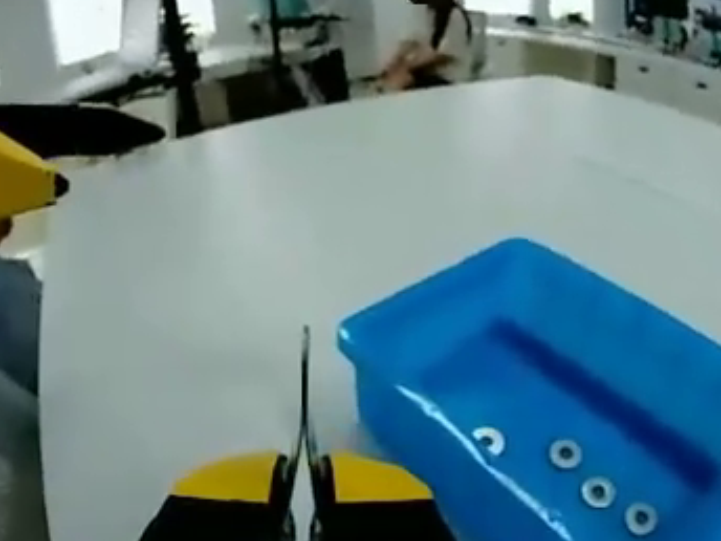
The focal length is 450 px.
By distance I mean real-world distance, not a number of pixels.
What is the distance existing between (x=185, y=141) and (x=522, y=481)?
0.64 meters

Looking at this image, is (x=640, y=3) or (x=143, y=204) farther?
(x=640, y=3)

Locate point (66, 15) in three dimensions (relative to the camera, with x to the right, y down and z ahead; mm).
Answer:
(-2518, -2231, 2765)

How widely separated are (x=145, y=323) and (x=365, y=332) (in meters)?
0.16

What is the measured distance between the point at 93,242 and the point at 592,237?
0.44m

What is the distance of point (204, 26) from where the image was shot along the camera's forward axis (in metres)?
3.50

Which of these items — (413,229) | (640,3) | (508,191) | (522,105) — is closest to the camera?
(413,229)

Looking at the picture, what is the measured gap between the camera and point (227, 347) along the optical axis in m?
0.24

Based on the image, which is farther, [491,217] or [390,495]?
[491,217]

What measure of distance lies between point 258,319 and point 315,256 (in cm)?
7.6

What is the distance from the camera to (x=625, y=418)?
178mm

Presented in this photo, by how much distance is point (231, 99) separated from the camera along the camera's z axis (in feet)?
8.44

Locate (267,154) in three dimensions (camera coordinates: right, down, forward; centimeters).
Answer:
(-11.6, -14.6, 53.6)

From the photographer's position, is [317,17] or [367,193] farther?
[317,17]

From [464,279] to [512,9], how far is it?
5.76 m

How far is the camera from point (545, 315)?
0.22m

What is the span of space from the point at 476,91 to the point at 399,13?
3.34 m

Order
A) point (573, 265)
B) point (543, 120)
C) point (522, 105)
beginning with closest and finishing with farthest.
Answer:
point (573, 265) < point (543, 120) < point (522, 105)

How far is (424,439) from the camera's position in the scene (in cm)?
15.2

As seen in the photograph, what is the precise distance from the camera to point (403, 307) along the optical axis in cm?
19.1

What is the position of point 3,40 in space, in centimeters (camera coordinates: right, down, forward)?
(-306.7, -199.6, 253.3)

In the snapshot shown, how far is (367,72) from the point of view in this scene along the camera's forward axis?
14.256 ft

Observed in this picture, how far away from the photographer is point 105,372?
22.1 cm
